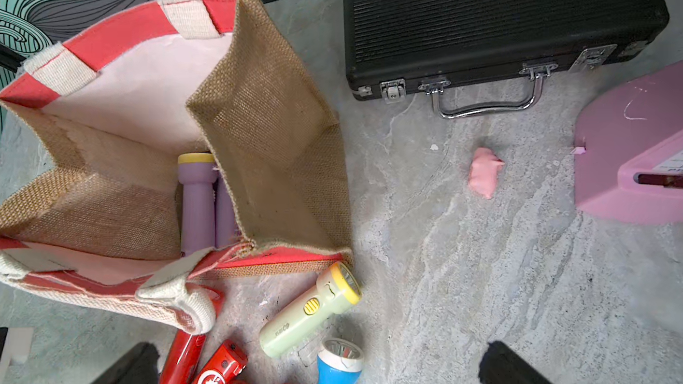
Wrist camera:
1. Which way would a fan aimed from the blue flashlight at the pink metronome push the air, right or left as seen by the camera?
right
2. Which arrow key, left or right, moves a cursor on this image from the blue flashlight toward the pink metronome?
right
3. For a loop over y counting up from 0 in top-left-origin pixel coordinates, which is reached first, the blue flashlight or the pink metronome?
the pink metronome
